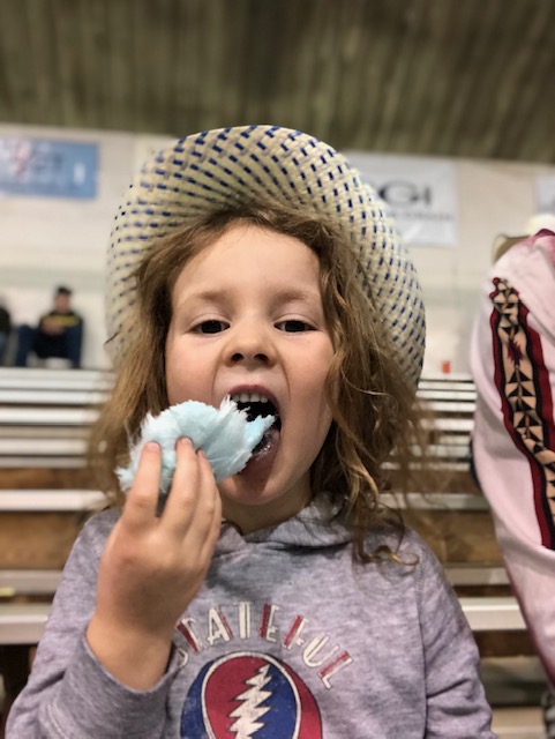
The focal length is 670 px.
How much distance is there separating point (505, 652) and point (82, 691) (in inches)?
35.4

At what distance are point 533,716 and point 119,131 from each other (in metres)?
4.74

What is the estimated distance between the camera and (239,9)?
3.89 meters

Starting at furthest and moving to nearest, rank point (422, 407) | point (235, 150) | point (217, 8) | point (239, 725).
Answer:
1. point (217, 8)
2. point (422, 407)
3. point (235, 150)
4. point (239, 725)

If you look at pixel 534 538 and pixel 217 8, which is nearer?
pixel 534 538

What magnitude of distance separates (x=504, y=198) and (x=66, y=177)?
9.46 feet

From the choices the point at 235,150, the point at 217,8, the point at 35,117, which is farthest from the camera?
the point at 35,117

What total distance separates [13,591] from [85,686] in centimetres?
58

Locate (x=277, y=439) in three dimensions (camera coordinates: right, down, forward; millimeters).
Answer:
(0, 76, 728)

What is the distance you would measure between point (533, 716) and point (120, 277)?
997 millimetres

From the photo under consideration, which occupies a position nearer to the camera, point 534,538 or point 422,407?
point 534,538

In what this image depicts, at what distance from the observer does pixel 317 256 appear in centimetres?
83

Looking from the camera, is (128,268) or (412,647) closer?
(412,647)

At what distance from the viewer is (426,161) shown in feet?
13.9

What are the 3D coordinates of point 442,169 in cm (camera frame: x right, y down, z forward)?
(105, -127, 427)

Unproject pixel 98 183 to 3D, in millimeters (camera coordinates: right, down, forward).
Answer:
(-1150, -1198, 4316)

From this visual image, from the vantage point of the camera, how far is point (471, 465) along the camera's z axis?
3.63 ft

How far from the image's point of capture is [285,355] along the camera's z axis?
0.73 m

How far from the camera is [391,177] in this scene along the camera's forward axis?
415 cm

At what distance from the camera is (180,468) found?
544 millimetres

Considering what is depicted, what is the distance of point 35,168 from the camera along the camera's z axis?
417 cm

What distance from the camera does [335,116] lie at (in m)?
4.77

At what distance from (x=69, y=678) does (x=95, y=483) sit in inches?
27.8
